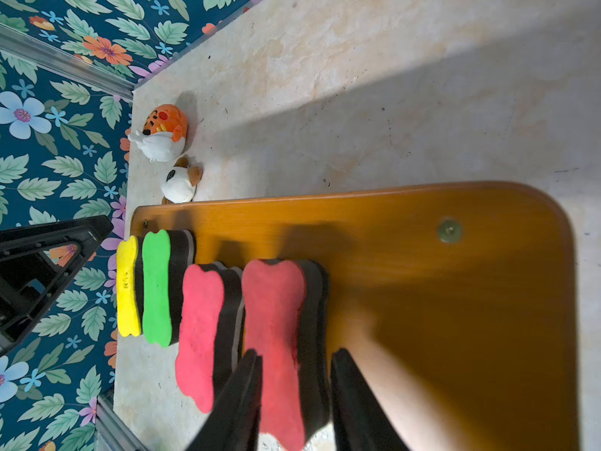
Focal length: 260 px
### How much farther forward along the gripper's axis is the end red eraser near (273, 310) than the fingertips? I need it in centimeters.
1.8cm

